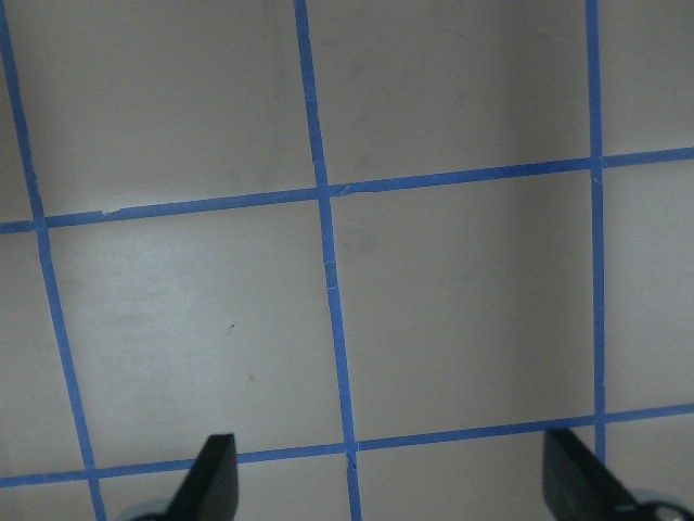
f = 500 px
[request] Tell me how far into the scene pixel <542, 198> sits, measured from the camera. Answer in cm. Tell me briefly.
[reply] Pixel <542, 198> appears at a camera distance of 44 cm.
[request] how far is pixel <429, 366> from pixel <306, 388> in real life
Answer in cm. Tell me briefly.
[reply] As the crow flies, pixel <306, 388> to pixel <429, 366> is 12 cm.
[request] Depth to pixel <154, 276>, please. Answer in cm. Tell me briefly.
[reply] The camera is separated from pixel <154, 276> by 45 cm.
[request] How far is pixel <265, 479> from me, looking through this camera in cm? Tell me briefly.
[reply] The z-distance from the camera to pixel <265, 479> is 48 cm.
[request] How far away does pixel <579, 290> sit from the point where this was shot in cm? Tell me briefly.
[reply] Measured from the camera, pixel <579, 290> is 46 cm away.
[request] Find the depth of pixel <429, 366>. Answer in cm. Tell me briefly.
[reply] In camera coordinates, pixel <429, 366> has a depth of 47 cm.
